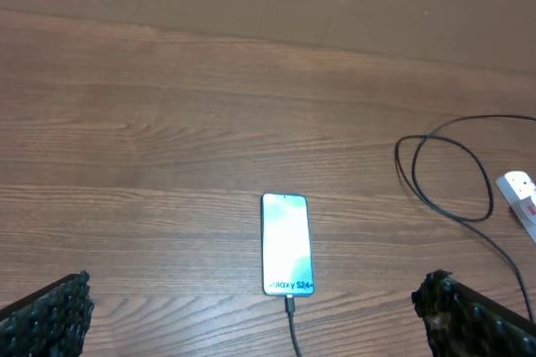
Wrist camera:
fingertip plane to the phone: 0.31 m
the phone left or right of hand: Right
